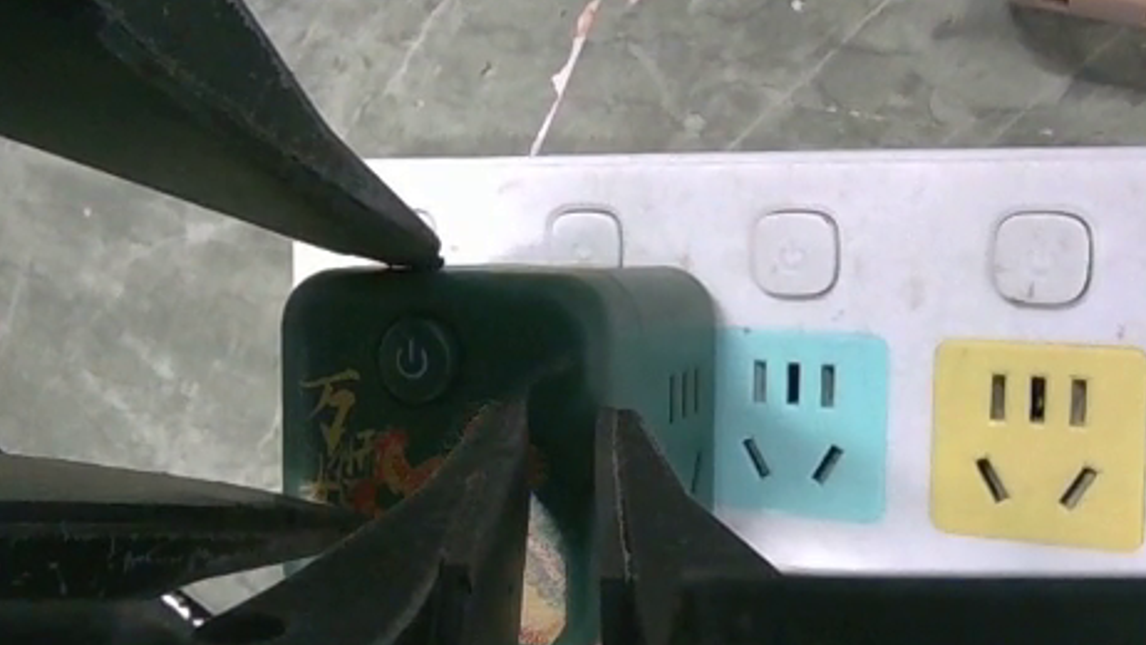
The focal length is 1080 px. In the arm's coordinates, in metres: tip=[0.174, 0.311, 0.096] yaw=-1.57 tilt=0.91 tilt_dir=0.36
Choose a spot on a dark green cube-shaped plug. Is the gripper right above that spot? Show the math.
Dark green cube-shaped plug: at (408, 343)
Where the gripper would land: (679, 394)
Error right in the picture ≈ -0.026 m
Error up in the picture ≈ 0.011 m
Picture right, in the arm's axes = (cos(yaw), sin(yaw)) = (cos(-1.57), sin(-1.57)) = (0.001, -1.000)
Picture up, in the arm's axes = (-sin(yaw), cos(yaw)) = (1.000, 0.001)
Move = error right × picture right + error up × picture up = -0.026 × (0.001, -1.000) + 0.011 × (1.000, 0.001) = (0.011, 0.026) m
New position = tip + move = (0.174, 0.311) + (0.011, 0.026) = (0.185, 0.337) m
Length of the move = √(0.011² + 0.026²) = 0.028 m
Lined up (within 0.02 m)? 0.028 ≥ 0.02, so no
